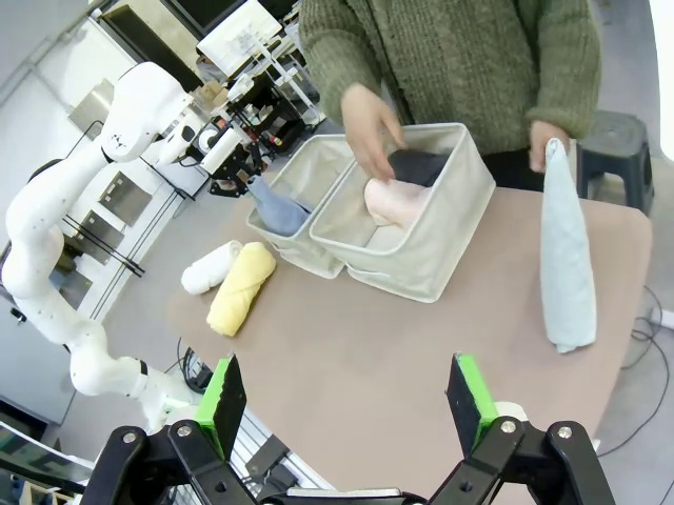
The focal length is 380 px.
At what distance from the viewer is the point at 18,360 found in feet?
10.09

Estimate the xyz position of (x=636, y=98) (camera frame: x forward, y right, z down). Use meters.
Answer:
(1.534, 1.679, -0.918)

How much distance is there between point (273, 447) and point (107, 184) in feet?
13.12

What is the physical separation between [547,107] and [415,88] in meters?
0.27

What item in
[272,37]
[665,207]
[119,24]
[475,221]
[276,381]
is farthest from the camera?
[119,24]

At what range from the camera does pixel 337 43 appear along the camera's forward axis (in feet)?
1.99

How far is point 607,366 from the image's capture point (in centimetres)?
40.0

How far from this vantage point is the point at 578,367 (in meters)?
0.42

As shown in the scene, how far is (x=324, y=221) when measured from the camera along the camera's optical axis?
70.0 cm

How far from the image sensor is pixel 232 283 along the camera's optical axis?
2.841 ft

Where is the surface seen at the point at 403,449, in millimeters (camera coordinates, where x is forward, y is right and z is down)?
(504, 95, 273)

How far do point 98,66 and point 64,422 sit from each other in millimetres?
4125

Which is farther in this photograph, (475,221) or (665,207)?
(665,207)

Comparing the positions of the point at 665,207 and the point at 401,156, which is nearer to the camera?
the point at 401,156

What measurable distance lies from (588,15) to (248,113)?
3.21 meters

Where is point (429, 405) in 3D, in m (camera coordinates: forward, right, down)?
(0.524, 0.133, 0.211)

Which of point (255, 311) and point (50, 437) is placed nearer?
point (255, 311)

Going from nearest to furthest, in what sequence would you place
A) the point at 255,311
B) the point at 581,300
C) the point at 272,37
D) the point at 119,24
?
the point at 581,300, the point at 255,311, the point at 272,37, the point at 119,24

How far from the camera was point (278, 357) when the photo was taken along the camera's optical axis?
0.75 metres

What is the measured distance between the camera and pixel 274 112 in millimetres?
3313

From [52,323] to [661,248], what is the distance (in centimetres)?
204.0

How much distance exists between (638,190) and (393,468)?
128.0 cm

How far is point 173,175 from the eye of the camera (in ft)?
13.14
